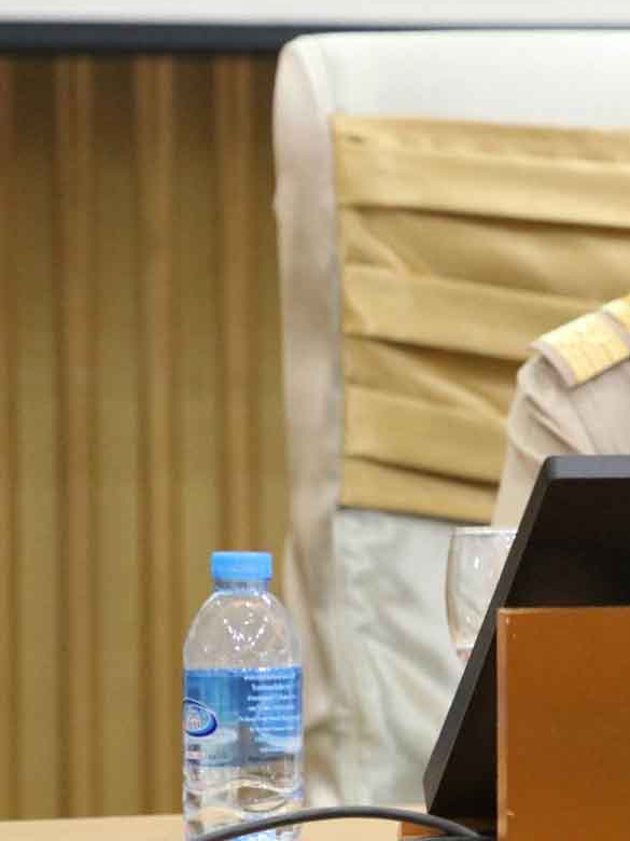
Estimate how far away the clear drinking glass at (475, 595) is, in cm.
329.8
